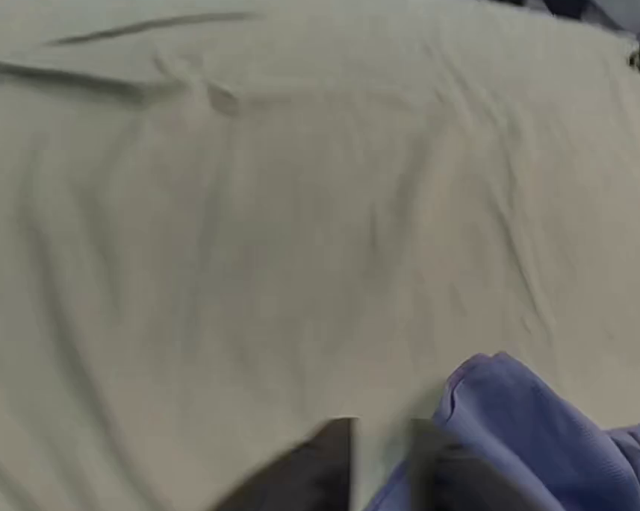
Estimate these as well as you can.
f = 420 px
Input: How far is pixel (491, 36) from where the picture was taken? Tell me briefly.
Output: Relative to the camera, pixel (491, 36) sits at a depth of 0.505 m.
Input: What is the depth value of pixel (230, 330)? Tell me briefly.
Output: The camera is separated from pixel (230, 330) by 0.219 m.
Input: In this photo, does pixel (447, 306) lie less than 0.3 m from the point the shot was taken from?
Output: Yes
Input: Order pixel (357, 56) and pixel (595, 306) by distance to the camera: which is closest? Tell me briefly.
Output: Comparing how far pixel (357, 56) and pixel (595, 306) are from the camera, the nearer is pixel (595, 306).
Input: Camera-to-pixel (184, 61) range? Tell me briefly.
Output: From the lens, pixel (184, 61) is about 0.380 m away.
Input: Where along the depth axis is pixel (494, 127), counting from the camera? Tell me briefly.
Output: Looking through the camera, pixel (494, 127) is about 0.356 m away.
